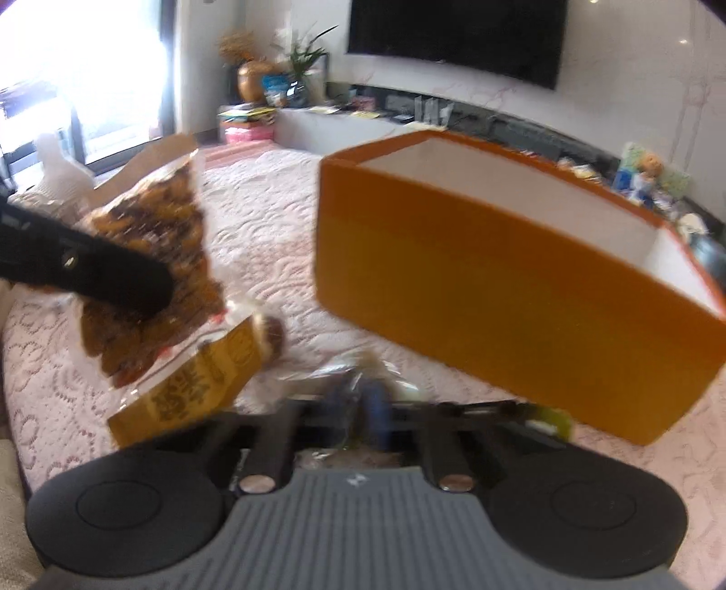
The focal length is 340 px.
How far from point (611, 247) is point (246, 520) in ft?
1.24

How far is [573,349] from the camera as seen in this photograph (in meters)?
0.17

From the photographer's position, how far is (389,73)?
62.40 inches

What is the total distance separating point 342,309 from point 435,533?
20.7 cm

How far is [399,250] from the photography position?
0.19 metres

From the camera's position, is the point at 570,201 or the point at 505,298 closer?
the point at 505,298

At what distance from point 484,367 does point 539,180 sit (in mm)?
215

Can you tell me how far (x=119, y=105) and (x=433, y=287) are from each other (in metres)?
2.88

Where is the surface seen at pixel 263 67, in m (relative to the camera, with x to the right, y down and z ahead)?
(-0.645, -1.569, 1.754)

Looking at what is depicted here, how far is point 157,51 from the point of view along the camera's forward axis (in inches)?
62.38

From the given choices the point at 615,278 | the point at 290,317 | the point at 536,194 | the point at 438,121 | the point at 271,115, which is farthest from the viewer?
the point at 271,115

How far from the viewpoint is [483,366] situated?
20.9cm

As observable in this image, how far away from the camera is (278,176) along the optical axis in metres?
0.49

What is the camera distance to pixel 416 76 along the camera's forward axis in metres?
1.52

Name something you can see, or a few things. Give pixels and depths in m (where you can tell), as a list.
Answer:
- box (499, 290): 0.174 m
- clear wrapped snack (358, 368)
- yellow packet (190, 390)

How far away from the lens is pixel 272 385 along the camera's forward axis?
19.7 cm

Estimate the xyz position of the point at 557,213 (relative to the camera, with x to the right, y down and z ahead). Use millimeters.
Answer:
(202, -96, 299)

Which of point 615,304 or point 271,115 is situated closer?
point 615,304
